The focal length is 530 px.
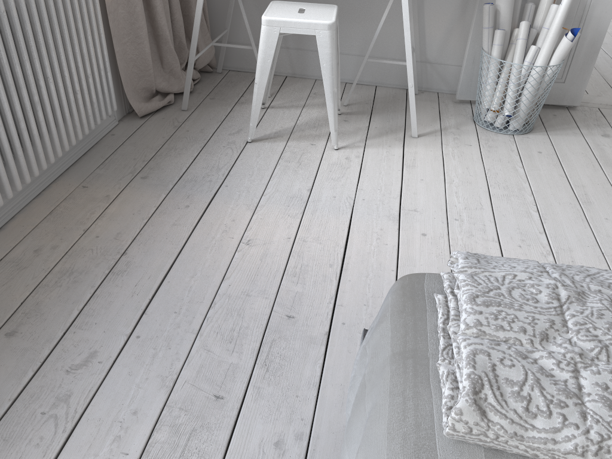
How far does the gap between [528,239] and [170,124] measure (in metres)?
1.64

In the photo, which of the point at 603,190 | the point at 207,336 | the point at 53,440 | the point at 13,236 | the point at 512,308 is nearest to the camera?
the point at 512,308

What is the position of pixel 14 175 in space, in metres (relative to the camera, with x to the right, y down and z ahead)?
(-0.92, -0.16, 1.67)

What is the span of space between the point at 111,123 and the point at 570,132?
7.26ft

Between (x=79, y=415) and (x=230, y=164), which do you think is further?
(x=230, y=164)

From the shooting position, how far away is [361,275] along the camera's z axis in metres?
1.66

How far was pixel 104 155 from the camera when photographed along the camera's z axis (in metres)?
2.22

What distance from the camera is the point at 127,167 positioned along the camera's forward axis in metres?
2.14

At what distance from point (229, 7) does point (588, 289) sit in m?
2.59

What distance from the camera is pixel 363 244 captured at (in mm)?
1798

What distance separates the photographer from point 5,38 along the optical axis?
1557 millimetres

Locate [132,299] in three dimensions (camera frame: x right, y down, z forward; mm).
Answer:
(-500, 208, 1526)

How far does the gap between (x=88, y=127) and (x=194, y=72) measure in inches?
37.6

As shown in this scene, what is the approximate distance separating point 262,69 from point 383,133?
669 millimetres

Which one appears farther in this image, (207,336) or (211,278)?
(211,278)

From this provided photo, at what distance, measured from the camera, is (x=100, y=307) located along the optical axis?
1495 mm

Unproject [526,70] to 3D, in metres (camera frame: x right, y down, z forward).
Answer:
(0.98, -0.70, 2.35)

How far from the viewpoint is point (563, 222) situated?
1959 mm

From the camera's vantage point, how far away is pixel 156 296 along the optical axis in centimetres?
154

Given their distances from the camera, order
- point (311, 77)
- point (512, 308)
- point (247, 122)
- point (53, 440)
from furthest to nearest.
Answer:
point (311, 77), point (247, 122), point (53, 440), point (512, 308)

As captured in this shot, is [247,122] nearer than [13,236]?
No

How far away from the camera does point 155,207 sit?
75.3 inches

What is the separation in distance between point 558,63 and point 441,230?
1.15 metres
